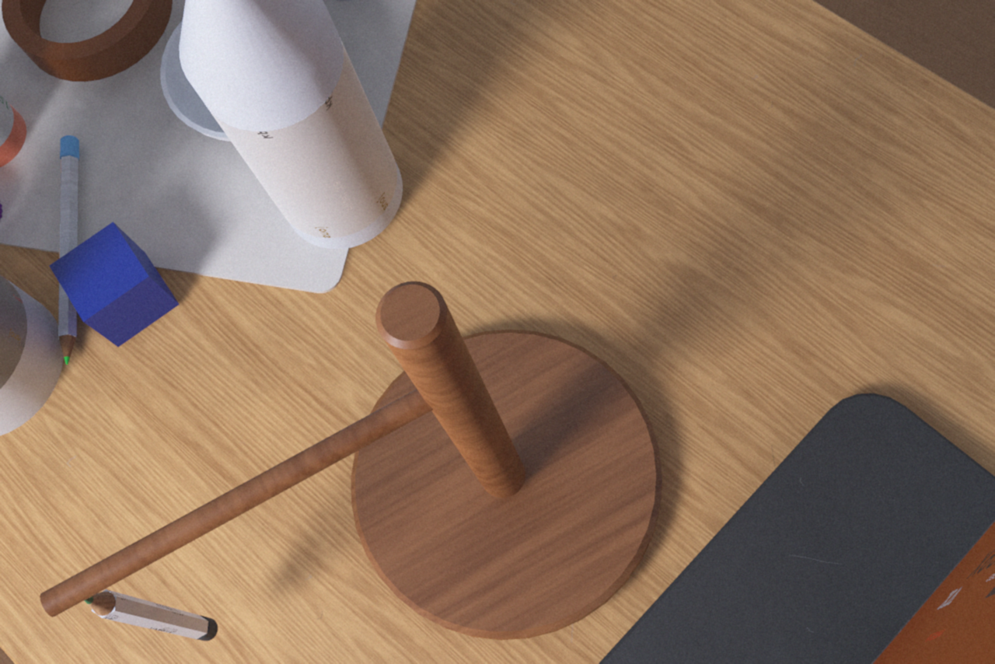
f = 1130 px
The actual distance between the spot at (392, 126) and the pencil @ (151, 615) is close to 0.32 metres.
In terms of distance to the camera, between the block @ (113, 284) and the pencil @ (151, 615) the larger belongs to the block.
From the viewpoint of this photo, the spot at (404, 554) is 0.56 metres away.
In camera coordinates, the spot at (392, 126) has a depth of 0.66 metres.
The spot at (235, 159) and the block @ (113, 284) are 0.11 metres apart.
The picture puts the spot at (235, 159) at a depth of 0.66 metres.
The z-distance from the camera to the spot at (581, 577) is 0.54 metres.
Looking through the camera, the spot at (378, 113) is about 0.66 metres away.
